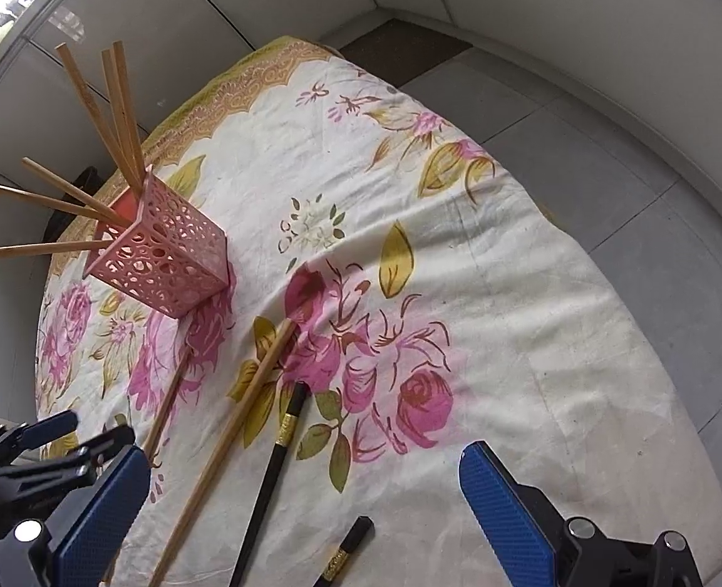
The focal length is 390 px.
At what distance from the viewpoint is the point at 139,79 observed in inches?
33.20

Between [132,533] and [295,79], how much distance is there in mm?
517

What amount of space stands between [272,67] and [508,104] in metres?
0.49

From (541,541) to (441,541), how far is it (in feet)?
0.37

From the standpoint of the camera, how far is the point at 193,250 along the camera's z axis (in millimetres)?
282

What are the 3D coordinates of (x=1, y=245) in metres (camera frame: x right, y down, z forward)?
(-0.917, -0.168, 0.676)

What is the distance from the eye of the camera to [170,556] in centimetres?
20.9

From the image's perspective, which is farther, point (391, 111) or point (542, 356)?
point (391, 111)

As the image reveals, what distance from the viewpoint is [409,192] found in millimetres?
266

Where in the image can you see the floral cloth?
[532,316]

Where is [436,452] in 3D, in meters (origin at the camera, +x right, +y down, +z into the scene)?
(0.040, 0.078, 0.181)

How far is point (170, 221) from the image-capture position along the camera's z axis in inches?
10.55

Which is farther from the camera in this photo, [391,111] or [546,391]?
[391,111]

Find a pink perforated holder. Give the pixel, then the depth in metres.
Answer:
(159, 263), 0.266 metres

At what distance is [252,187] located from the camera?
1.179 ft

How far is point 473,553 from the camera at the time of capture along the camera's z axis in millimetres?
148

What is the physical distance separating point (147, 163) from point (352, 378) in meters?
0.51

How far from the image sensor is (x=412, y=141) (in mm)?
289

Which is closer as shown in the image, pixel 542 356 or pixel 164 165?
pixel 542 356
